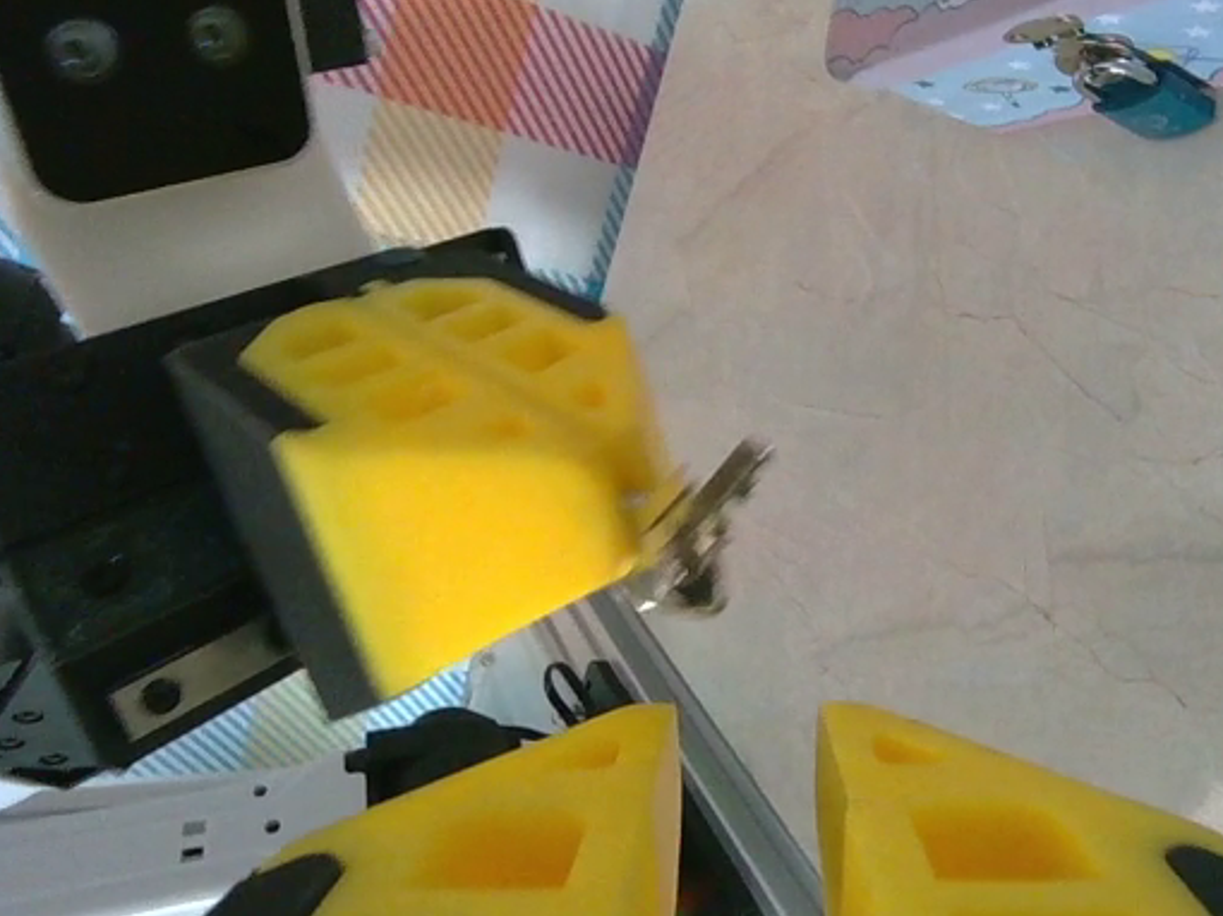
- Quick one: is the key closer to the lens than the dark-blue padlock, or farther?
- Closer
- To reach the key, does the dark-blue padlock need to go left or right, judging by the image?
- Left
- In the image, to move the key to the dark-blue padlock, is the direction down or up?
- Up
